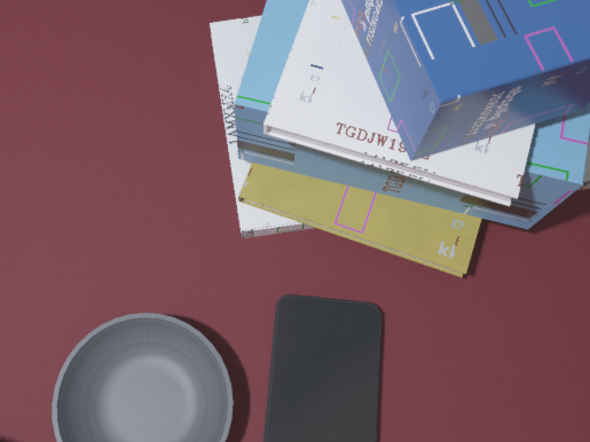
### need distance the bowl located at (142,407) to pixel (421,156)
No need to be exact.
23 centimeters

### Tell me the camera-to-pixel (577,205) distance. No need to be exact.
49 centimeters

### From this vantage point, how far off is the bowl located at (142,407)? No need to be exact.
42 centimeters

